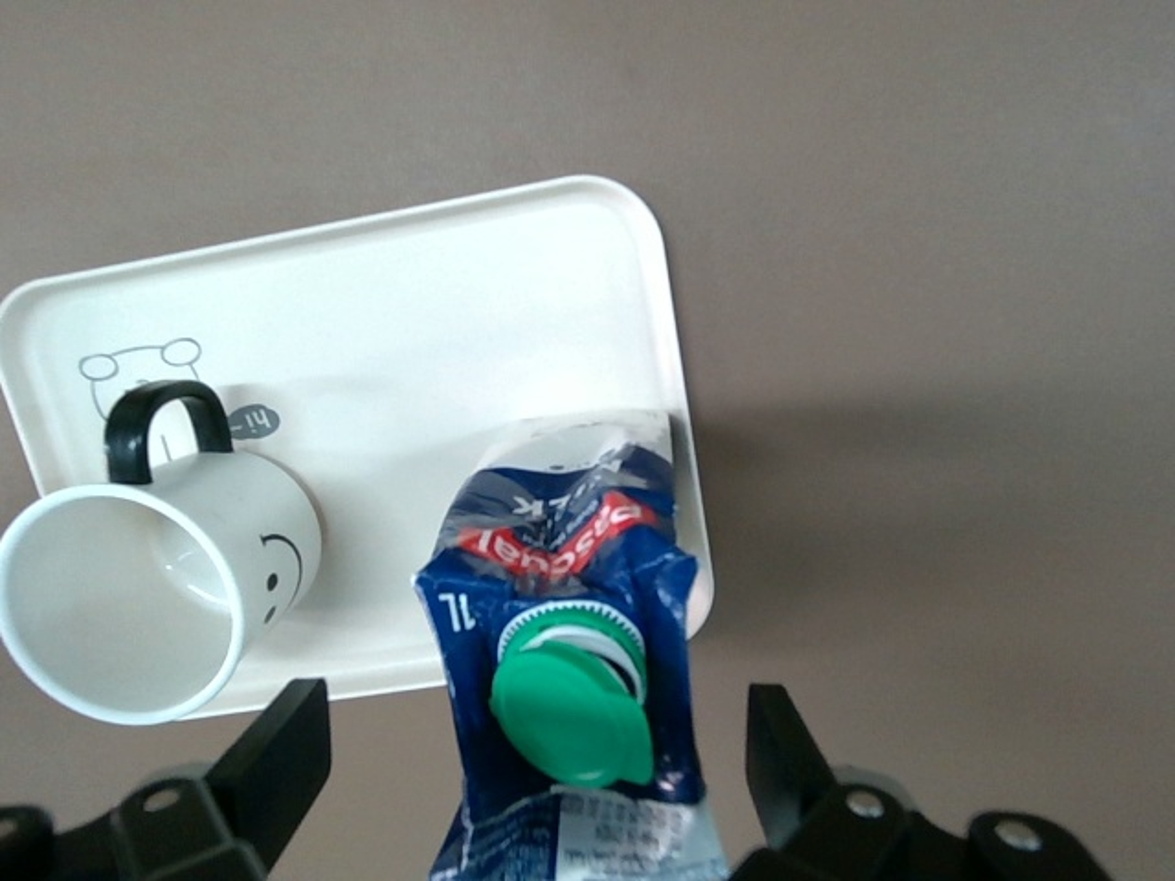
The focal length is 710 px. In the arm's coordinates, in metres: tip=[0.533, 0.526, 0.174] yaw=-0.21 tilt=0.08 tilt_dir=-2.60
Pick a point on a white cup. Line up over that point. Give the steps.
White cup: at (140, 579)
Where the gripper would land: (545, 701)
Gap right in the image: about -0.197 m
Gap up in the image: about -0.022 m, ignoring height (the point only appears above the landing spot because of the viewpoint)
Image right, in the arm's axes = (cos(yaw), sin(yaw)) = (cos(-0.21), sin(-0.21)) = (0.978, -0.208)
Image up, in the arm's axes = (-sin(yaw), cos(yaw)) = (0.208, 0.978)
Move = gap right * image right + gap up * image up = -0.197 * (0.978, -0.208) + (-0.022) * (0.208, 0.978) = (-0.197, 0.019) m
New position = tip + move = (0.533, 0.526) + (-0.197, 0.019) = (0.336, 0.545) m
Length of the move = sqrt((-0.197)^2 + 0.019^2) = 0.198 m
Lined up before moving (within 0.02 m)? 0.198 >= 0.02, so no
